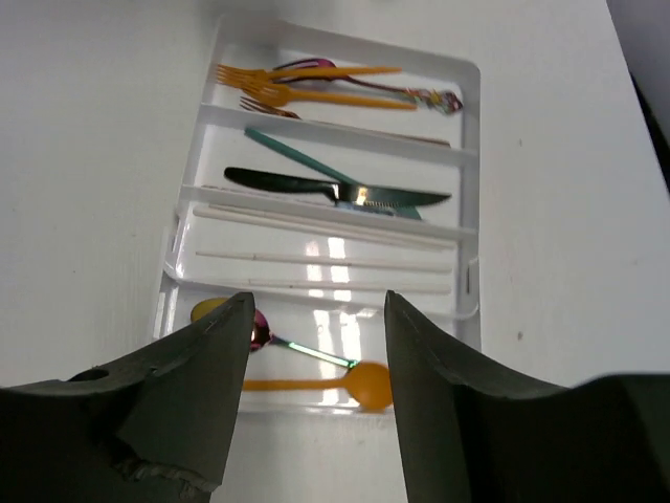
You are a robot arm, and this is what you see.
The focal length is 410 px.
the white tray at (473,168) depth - 401 millimetres
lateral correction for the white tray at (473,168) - right by 140 millimetres
